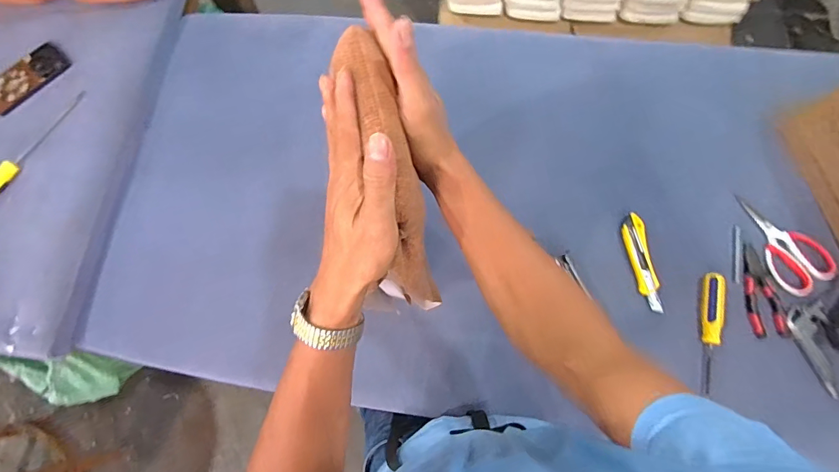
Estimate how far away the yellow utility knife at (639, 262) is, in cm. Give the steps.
Edge pixels: (628, 213), (653, 312)
Real size across the line of sight ≈ 17.4 cm
Size in pixels = √((653 - 628)² + (312 - 213)²) = 102 px
Focal length ≈ 410 px
Depth = focal length · real size / size in pixels = 410 · 17.4 / 102 = 69.9 cm
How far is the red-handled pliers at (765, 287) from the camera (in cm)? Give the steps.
Edge pixels: (744, 244), (766, 336)
Real size across the line of sight ≈ 15.6 cm
Size in pixels = √((766 - 744)² + (336 - 244)²) = 95 px
Depth = focal length · real size / size in pixels = 410 · 15.6 / 95 = 67.3 cm
